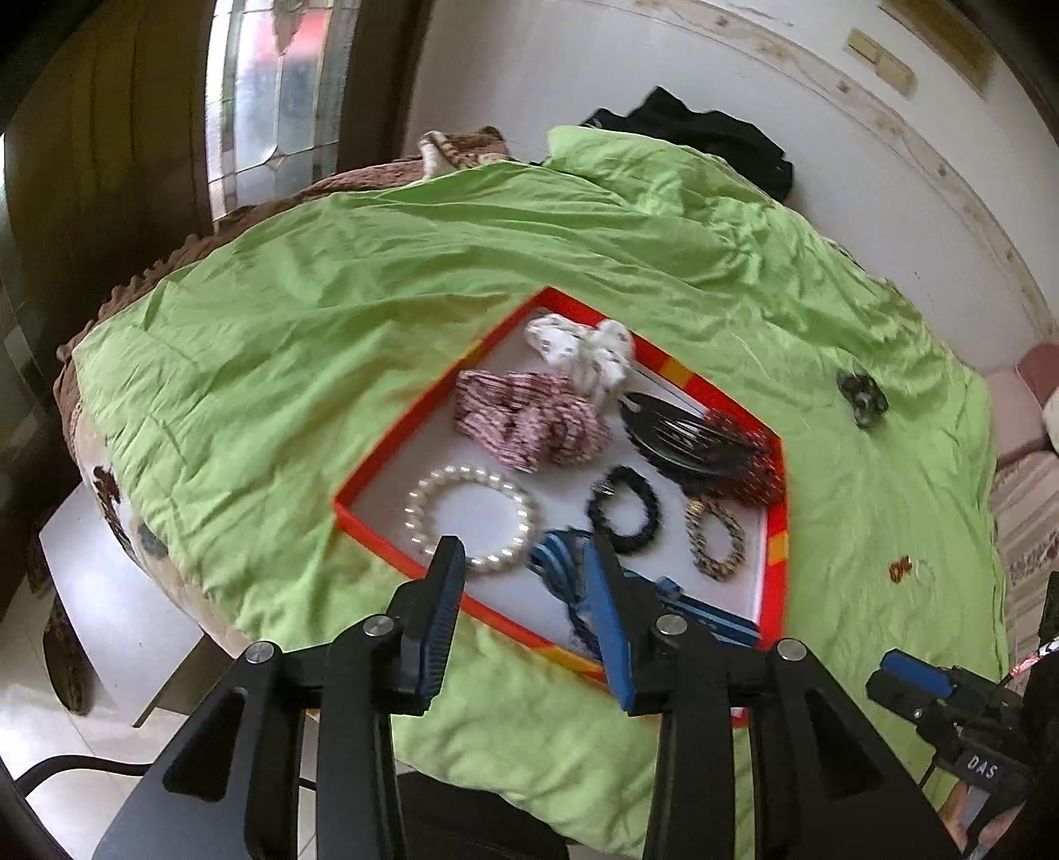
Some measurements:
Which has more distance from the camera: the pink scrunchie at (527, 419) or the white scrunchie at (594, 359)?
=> The white scrunchie
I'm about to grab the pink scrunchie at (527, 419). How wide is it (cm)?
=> Around 9.3 cm
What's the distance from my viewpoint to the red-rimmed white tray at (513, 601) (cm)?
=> Around 19.8 cm
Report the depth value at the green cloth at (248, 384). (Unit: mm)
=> Around 222 mm
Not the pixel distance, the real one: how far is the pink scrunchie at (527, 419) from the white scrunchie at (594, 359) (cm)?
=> Around 8.2 cm
